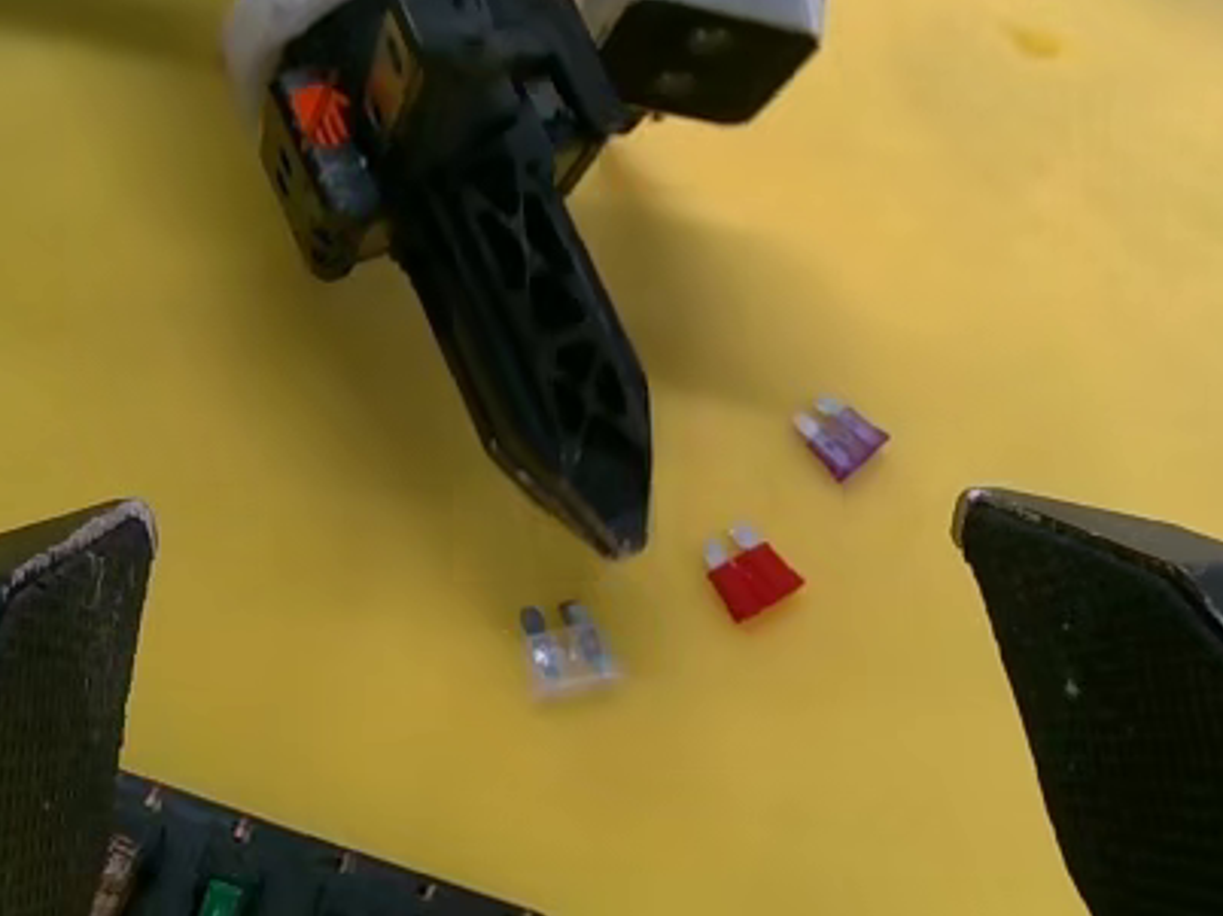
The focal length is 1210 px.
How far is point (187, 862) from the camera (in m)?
0.175
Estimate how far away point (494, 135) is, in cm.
20.0
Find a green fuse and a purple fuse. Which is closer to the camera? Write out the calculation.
Green fuse: at (220, 908), depth ≈ 16.7 cm
Purple fuse: at (841, 436), depth ≈ 28.3 cm
Compare the depths: 16.7 < 28.3
Answer: green fuse
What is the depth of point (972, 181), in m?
0.350
